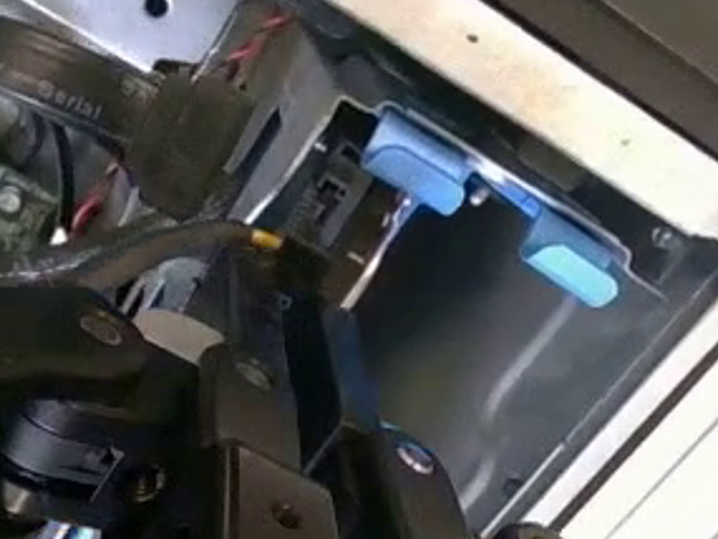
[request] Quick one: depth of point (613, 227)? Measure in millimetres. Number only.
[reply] 174
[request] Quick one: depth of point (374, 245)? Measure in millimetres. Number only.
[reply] 173
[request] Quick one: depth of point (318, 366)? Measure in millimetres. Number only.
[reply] 144
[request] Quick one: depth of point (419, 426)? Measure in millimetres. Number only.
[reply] 234
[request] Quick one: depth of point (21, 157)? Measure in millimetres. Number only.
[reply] 292
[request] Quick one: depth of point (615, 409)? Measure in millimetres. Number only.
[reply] 175
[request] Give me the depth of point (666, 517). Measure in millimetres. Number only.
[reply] 399
